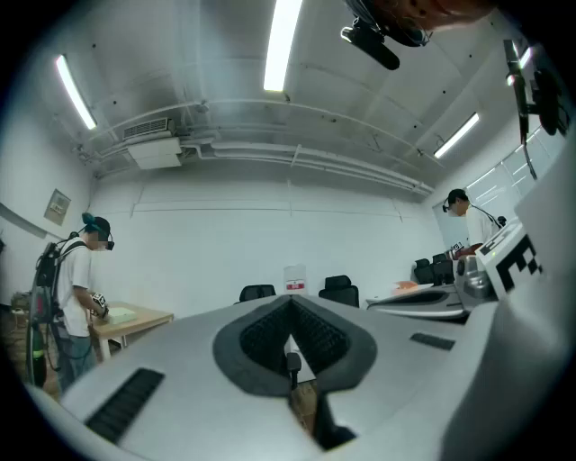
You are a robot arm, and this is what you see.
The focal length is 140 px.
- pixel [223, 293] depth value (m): 1.36
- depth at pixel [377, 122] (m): 1.68
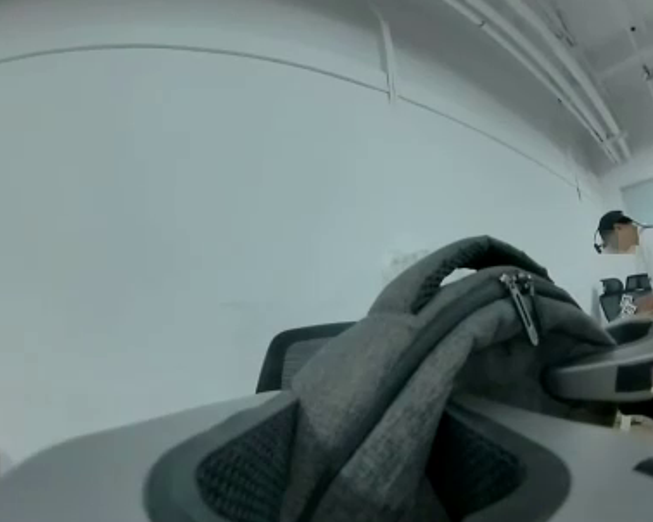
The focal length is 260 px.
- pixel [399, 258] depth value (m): 0.78
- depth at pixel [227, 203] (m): 0.75
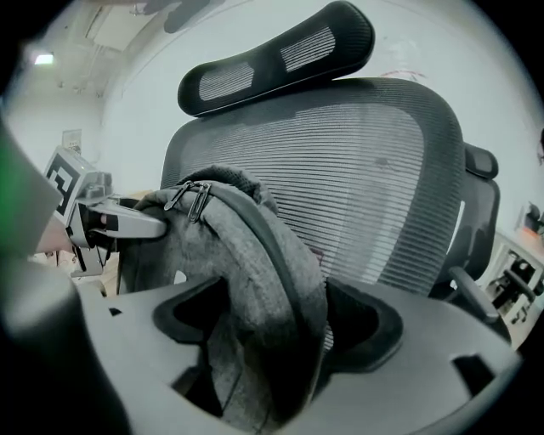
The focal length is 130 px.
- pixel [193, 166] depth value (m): 0.25
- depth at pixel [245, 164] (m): 0.18
